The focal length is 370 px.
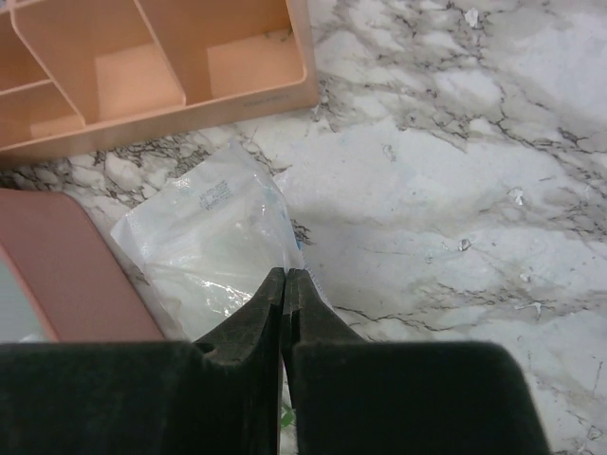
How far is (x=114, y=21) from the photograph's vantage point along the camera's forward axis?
0.783 feet

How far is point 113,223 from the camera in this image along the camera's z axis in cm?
30.2

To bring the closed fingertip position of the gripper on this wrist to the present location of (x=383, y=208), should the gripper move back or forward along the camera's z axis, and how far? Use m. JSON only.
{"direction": "forward", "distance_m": 0.106}

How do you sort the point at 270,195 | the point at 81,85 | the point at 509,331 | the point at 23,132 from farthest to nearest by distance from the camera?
the point at 23,132
the point at 81,85
the point at 509,331
the point at 270,195

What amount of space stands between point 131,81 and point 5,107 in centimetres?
9.5

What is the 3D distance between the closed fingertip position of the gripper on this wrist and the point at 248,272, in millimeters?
21

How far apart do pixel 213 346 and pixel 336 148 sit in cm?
21.0

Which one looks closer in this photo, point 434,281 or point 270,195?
point 270,195

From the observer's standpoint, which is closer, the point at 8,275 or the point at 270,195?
the point at 270,195

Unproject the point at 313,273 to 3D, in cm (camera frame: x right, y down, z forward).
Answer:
(0.6, 3.1, 26.5)

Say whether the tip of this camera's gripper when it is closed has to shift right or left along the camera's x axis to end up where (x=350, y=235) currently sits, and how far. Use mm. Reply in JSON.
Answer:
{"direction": "right", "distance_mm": 38}

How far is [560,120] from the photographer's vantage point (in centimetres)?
23.3

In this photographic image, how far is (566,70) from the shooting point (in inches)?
9.16

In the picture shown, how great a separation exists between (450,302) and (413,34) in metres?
0.183

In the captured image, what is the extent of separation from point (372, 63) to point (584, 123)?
0.140m

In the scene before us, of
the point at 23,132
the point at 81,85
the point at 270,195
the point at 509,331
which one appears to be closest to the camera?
the point at 270,195

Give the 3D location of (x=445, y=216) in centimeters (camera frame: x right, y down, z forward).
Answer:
(9.3, -0.8, 24.7)

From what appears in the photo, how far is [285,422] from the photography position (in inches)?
2.45

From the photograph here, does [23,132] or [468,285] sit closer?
[468,285]

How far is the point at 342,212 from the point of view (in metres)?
0.262

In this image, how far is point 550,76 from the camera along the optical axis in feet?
0.769

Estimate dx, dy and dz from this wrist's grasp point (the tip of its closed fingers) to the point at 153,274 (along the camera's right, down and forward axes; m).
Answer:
(-0.064, 0.003, 0.025)

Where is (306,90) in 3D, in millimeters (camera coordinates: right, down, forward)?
(1, -89, 239)

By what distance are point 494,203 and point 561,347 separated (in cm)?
9.8

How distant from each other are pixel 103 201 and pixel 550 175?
328 mm

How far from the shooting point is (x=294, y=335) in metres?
0.083

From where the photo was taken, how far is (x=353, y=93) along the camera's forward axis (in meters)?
0.262
